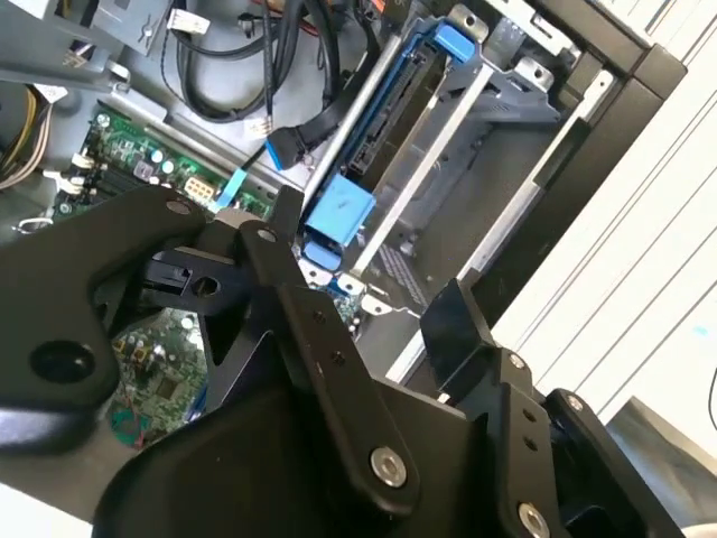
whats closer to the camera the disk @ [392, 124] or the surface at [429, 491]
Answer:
The surface at [429, 491].
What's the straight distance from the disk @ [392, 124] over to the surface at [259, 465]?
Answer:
16 cm.
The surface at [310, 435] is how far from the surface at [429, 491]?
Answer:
2 cm.
